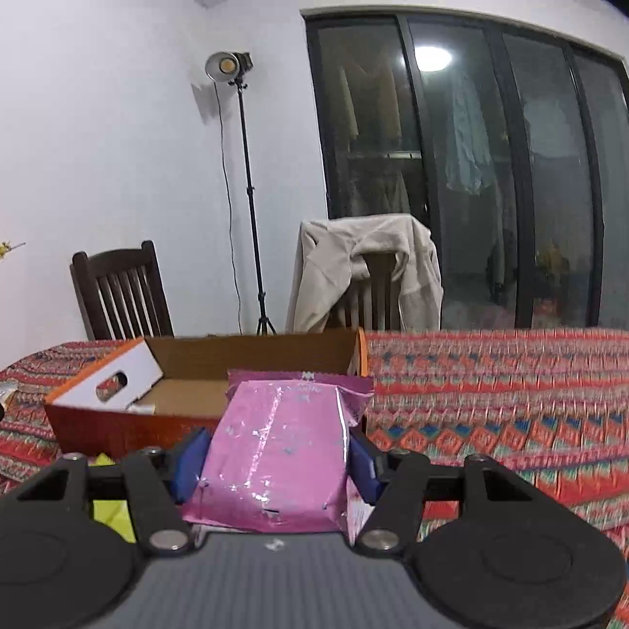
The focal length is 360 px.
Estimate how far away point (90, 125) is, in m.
0.859
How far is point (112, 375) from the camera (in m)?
0.449
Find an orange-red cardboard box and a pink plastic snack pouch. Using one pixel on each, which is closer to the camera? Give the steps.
Orange-red cardboard box: at (177, 379), depth ≈ 53.8 cm
Pink plastic snack pouch: at (274, 470), depth ≈ 10.8 cm
Comparison: 10.8 < 53.8
Closer to the camera: pink plastic snack pouch
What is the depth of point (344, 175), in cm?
189.8
